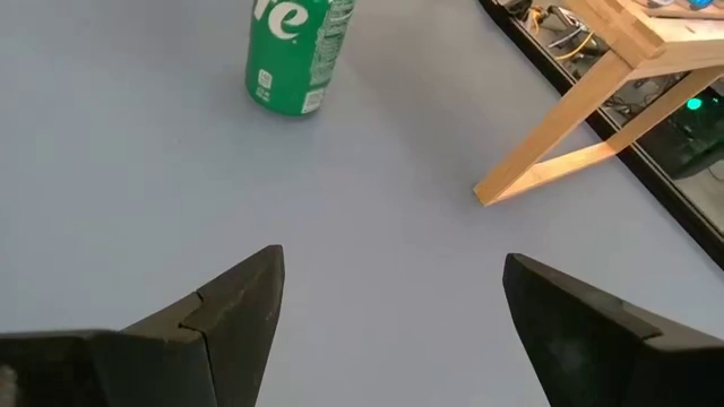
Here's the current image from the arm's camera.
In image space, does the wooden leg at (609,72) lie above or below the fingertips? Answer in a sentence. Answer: In the frame, the wooden leg at (609,72) is above the fingertips.
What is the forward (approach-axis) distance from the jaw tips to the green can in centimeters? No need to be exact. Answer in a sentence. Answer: In the gripper's forward direction, the gap from the tips to the green can measures 18 cm.
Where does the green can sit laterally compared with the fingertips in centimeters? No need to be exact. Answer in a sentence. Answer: Measured left/right from the fingertips, the green can sits 6 cm to the left.
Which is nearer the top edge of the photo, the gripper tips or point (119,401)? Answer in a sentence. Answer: The gripper tips are nearer the top of the photo than point (119,401).
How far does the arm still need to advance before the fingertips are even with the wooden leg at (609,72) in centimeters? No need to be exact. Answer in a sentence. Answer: The gripper's remaining advance to be level with the wooden leg at (609,72) is 14 cm.
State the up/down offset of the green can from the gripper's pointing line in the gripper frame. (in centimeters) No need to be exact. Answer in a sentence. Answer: The end-effector-frame vertical offset from the gripper line to the green can comes out to 8 cm up.
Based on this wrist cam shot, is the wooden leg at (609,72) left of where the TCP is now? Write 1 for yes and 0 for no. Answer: 0
